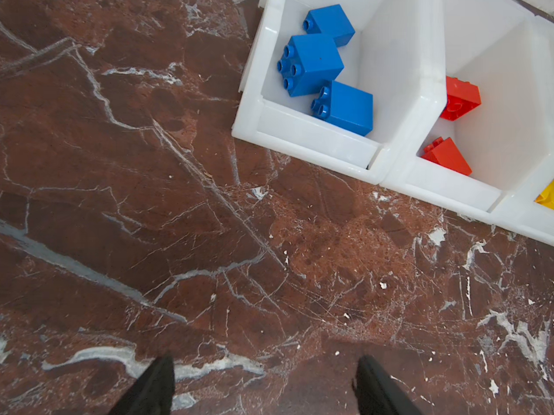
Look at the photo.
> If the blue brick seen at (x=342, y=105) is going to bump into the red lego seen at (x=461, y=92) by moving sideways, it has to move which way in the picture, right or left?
right
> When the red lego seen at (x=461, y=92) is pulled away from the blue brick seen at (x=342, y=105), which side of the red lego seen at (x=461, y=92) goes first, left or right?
right
